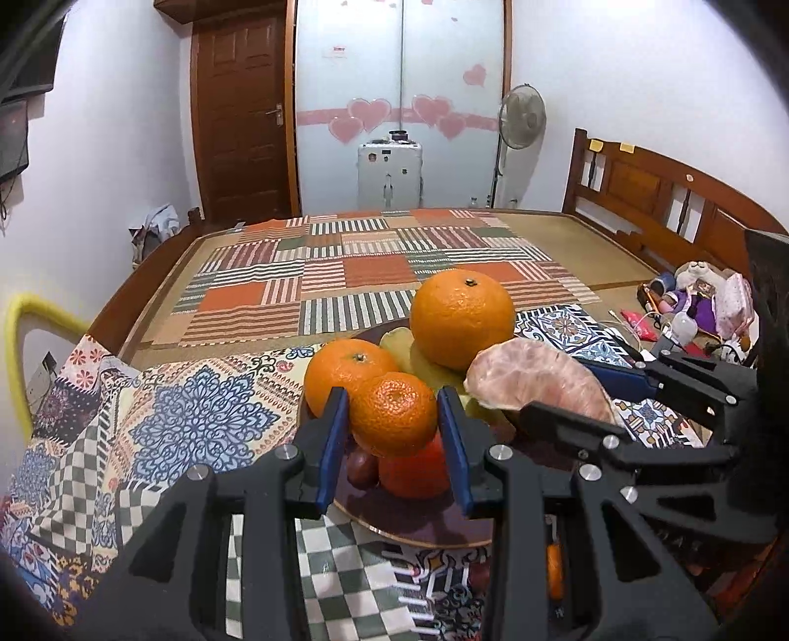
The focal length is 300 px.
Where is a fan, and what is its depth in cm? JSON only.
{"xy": [521, 114], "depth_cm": 134.7}
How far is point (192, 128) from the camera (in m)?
1.745
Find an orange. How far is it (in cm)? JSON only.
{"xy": [461, 312], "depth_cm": 16.4}
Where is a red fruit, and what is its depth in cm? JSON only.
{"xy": [420, 475], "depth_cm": 13.3}
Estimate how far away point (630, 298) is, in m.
0.741
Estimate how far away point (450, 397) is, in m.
0.109
